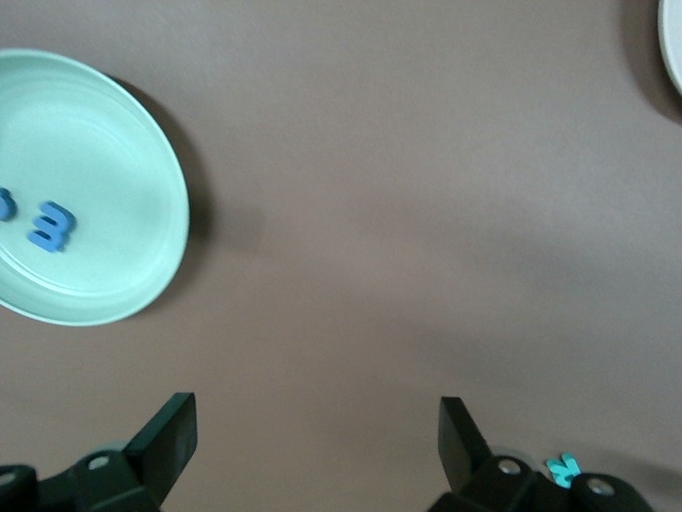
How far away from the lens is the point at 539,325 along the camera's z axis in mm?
358

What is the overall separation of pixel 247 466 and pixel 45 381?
20.3cm

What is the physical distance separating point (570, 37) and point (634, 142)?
93 mm

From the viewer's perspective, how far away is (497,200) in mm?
325

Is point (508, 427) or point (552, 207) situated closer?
point (552, 207)

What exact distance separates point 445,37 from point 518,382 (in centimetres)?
29.5

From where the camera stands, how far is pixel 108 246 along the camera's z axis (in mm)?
329

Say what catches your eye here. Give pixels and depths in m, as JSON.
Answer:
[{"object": "pale mint-green plastic plate", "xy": [161, 213], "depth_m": 0.317}]

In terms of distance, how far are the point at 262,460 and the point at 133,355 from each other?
6.24 inches

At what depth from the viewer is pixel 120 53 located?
0.29 metres

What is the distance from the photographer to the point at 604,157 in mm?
315

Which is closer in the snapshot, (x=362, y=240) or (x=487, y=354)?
(x=362, y=240)

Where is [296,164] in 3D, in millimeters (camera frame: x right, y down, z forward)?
(-36, -73, 316)

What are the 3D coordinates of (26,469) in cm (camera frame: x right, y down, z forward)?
(-7.8, 5.1, 10.0)

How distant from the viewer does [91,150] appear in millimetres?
308

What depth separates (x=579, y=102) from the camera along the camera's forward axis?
0.30 m

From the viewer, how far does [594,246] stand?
33.7 cm

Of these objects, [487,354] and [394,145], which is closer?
[394,145]
